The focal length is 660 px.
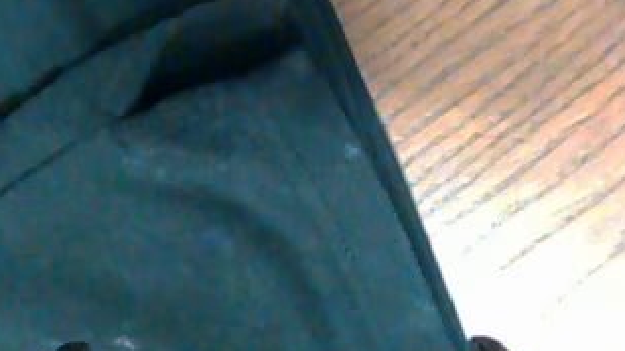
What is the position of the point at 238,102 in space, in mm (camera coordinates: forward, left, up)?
(166, 19, 19)

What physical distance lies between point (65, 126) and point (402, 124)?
0.09 meters

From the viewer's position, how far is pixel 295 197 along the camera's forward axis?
170 millimetres

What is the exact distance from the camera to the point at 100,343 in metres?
0.18

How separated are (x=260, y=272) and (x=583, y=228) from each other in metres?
0.08

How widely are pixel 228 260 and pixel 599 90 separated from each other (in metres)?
0.10

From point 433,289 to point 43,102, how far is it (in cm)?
11.2

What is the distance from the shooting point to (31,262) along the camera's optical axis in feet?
0.57

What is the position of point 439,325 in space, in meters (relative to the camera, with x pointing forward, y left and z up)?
(0.176, -0.033, -0.039)

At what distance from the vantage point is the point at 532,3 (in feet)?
0.53

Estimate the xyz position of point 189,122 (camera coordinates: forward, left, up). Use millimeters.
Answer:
(167, 32, 13)

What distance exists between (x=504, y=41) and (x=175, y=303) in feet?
0.35

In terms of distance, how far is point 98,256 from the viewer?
0.567 feet

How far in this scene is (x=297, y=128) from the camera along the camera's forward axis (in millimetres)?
167

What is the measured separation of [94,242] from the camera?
0.564ft

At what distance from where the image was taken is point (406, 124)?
0.17 metres

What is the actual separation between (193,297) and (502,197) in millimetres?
84

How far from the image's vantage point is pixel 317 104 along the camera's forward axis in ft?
0.54
